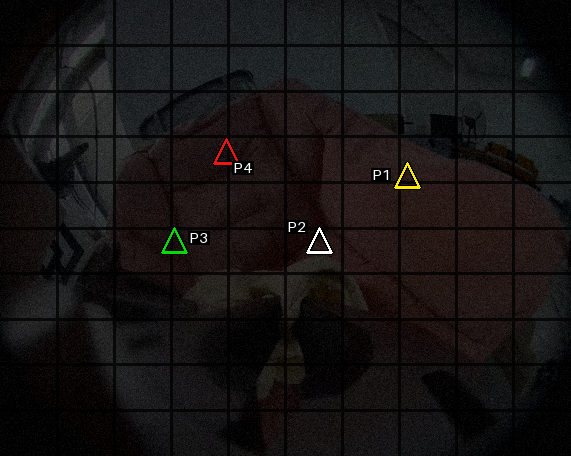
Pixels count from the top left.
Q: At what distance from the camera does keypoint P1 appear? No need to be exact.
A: 0.13 metres
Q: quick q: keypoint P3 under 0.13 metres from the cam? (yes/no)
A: no
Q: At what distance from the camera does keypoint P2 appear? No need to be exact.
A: 0.32 metres
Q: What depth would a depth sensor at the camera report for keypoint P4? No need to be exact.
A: 0.32 metres
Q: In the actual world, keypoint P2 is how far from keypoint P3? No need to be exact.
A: 0.37 metres
